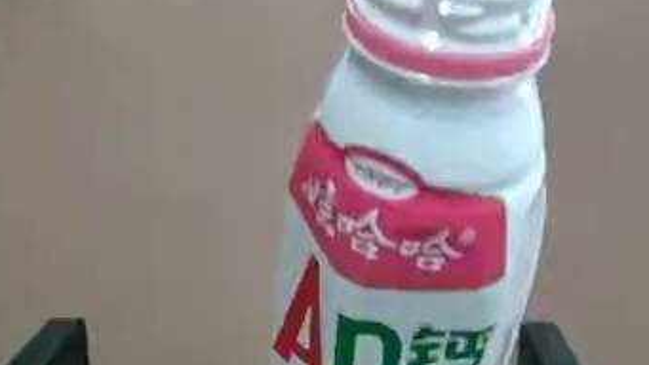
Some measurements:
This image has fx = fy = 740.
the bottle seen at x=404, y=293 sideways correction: 0.8 inches to the right
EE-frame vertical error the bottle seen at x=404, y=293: 0.3 inches up
